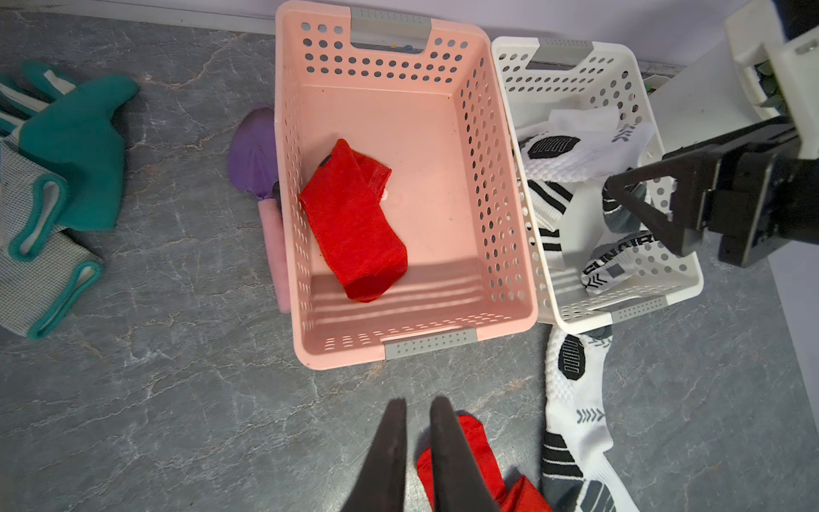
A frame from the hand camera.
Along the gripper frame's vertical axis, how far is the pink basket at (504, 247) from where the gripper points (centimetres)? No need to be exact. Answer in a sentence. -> For the arm to point straight at the pink basket at (504, 247), its up/down shift in the gripper frame is 4 centimeters down.
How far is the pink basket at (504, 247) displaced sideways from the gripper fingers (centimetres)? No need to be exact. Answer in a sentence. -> The left-right offset of the pink basket at (504, 247) with respect to the end effector is 10 centimeters right.
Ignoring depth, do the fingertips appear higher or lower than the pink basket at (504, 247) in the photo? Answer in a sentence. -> The fingertips are lower in the photo.
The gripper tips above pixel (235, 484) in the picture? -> Yes.
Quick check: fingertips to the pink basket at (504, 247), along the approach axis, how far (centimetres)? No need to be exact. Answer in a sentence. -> The gripper's remaining advance to be level with the pink basket at (504, 247) is 21 centimeters.
